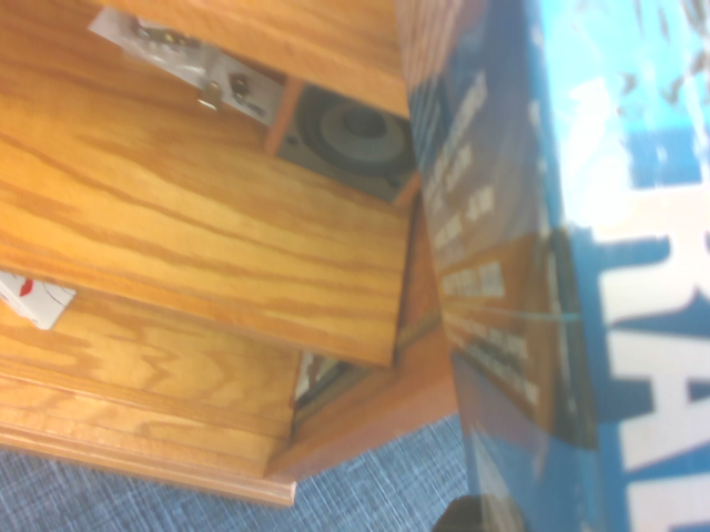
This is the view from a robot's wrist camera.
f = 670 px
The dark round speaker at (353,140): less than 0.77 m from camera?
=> yes
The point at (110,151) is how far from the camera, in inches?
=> about 22.5 in
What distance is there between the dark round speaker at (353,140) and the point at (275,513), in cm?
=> about 59.8 cm
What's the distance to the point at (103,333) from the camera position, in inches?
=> about 34.5 in
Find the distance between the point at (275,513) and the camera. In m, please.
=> about 0.948 m
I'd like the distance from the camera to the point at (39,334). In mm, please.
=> about 850 mm
